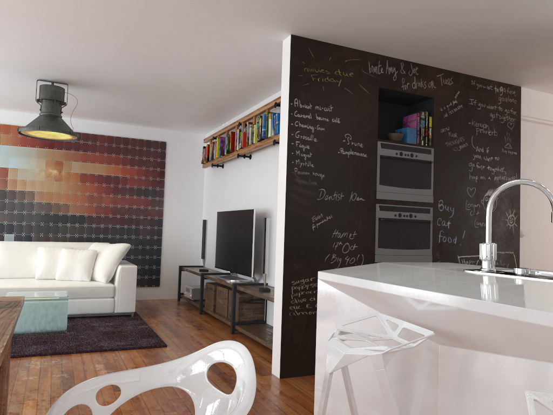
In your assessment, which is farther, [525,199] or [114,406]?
[525,199]

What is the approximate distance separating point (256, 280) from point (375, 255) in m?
1.77

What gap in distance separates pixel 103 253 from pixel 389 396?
192 inches

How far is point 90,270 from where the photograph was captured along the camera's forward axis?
215 inches

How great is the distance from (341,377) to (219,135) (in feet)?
15.5

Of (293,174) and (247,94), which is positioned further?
(247,94)

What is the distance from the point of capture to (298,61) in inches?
140

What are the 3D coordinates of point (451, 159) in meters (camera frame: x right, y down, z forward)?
(1.53, -0.42, 4.17)

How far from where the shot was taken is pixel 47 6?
3.22m

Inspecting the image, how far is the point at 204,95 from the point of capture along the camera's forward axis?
5255 millimetres

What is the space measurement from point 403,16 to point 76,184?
198 inches

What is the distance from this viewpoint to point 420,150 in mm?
4015

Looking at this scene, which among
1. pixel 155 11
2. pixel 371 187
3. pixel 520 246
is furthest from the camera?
pixel 520 246

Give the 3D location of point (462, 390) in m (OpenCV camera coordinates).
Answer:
(0.60, 0.59, 1.54)

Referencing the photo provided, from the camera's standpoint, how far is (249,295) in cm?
497

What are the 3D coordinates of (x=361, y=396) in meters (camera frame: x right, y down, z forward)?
(0.34, 0.76, 1.94)

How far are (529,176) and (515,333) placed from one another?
156 inches

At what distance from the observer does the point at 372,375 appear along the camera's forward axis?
1.90 m

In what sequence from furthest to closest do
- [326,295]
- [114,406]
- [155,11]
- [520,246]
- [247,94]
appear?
[247,94]
[520,246]
[155,11]
[326,295]
[114,406]

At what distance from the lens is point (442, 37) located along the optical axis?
11.5 ft

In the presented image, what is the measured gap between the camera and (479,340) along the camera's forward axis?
4.75 ft

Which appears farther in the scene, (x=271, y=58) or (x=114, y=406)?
(x=271, y=58)

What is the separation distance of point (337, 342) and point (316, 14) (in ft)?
7.87
